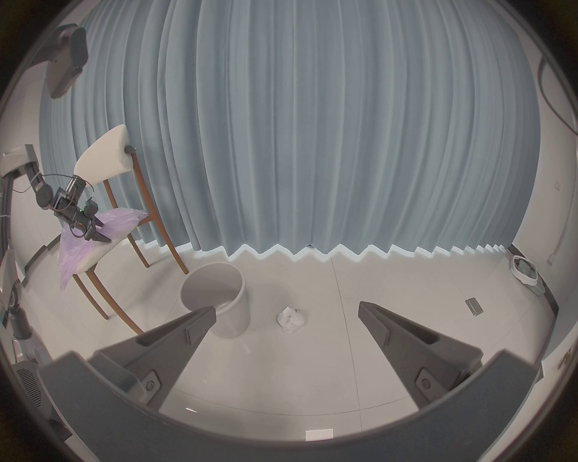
The distance between the lens and the spot at column 414, row 229 is 75.6 cm.
The estimated depth of the spot at column 373, row 266 from the camera is 77.6 cm.
Comparing the spot at column 379, row 256 and the spot at column 309, row 369, the smaller distance from the camera belongs to the spot at column 309, row 369.
From the spot at column 309, row 369 to the spot at column 379, row 256 it is 70.9 cm.
Looking through the camera, the spot at column 364, row 205 is about 71.6 cm away.
The segment joining the spot at column 373, row 266 and the spot at column 414, row 229 has a length of 33.9 cm.
The z-distance from the camera to the spot at column 238, row 244 is 91.3 cm.
Along the camera's viewing axis, the spot at column 423, row 186 is 61.3 cm out.
